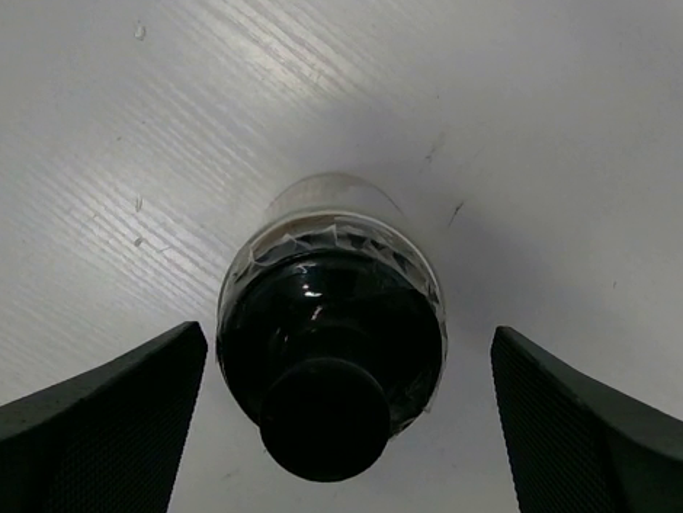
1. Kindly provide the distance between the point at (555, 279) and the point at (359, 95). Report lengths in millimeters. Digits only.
113
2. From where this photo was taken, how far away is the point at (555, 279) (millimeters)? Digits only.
240
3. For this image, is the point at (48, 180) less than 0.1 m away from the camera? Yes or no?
No
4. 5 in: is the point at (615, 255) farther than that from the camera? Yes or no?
Yes
